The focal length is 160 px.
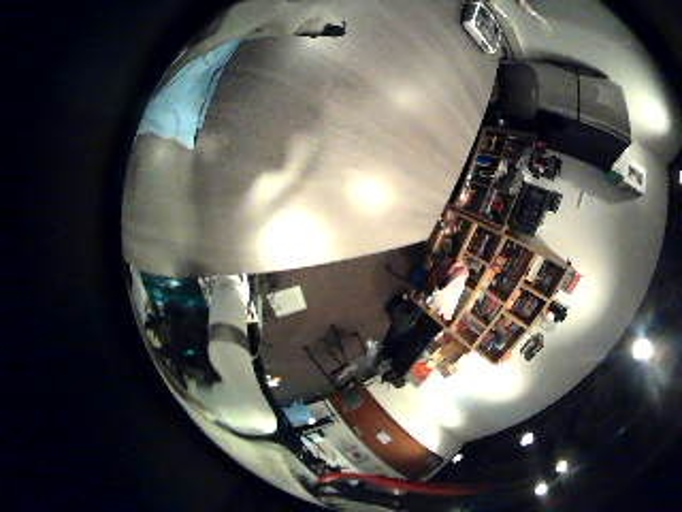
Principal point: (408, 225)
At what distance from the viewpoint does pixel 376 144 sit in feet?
0.91

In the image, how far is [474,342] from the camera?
174.8cm

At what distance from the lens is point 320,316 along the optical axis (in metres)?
1.33

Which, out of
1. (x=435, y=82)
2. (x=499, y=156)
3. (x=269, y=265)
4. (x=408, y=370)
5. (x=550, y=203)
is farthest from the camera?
(x=408, y=370)

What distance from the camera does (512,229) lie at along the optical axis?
160.5 centimetres

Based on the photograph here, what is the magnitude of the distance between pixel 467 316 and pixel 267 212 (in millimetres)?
2359

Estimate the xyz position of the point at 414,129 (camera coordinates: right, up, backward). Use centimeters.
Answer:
(1.1, 21.0, -31.7)

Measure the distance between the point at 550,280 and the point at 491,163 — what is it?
5.118 ft

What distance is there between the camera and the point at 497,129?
1.59 metres

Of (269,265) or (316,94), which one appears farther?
(269,265)

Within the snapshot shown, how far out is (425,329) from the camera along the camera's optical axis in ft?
6.69

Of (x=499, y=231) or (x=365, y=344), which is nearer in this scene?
(x=499, y=231)

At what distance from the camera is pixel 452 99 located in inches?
13.68

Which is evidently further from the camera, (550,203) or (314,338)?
(314,338)

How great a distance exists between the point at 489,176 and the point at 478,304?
160.5 cm

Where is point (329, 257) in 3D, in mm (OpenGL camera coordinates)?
(-165, -65, -306)

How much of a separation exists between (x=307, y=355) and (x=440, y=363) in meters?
1.84

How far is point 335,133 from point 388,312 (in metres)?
2.26

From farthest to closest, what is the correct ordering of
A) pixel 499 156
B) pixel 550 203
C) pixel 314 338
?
pixel 499 156, pixel 314 338, pixel 550 203

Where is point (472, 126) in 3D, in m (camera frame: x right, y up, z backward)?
(0.204, 0.320, -0.449)

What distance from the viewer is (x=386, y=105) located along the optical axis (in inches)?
9.94

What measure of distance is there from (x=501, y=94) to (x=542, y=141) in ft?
3.18

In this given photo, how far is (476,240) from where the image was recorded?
6.318ft
